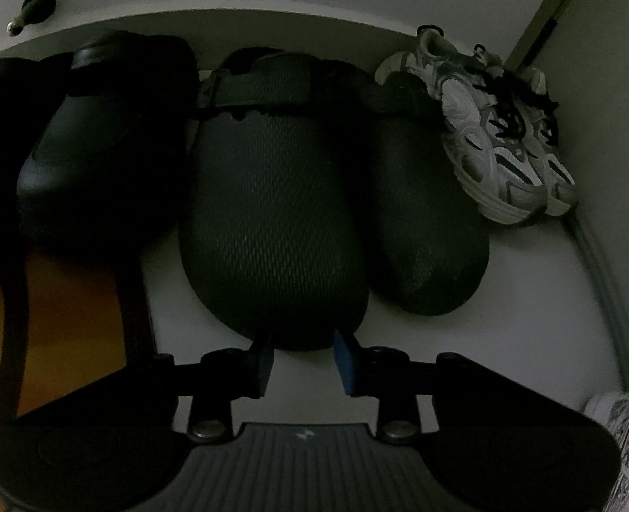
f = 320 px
[request] Determine whether the spot at pixel 283,190 is located at a distance greater than 3 inches from the camera.
[reply] Yes.
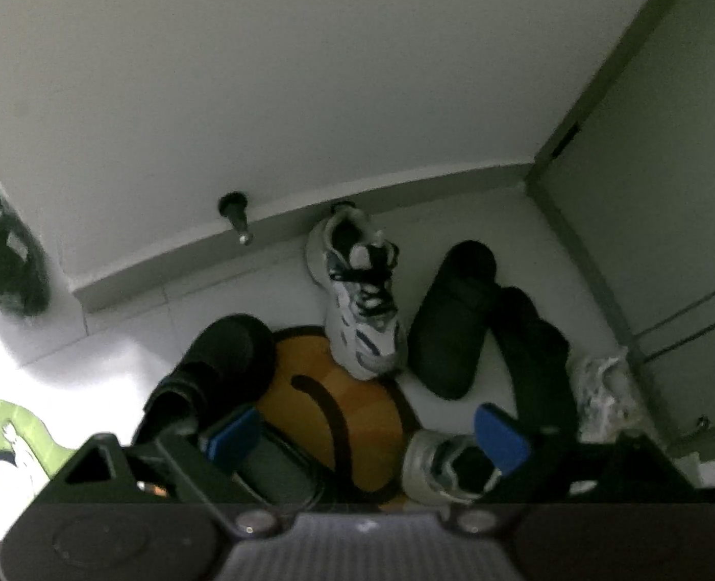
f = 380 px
[request] Determine whether the spot at pixel 369,100 is located at a distance greater than 7 inches from the camera.
[reply] Yes.
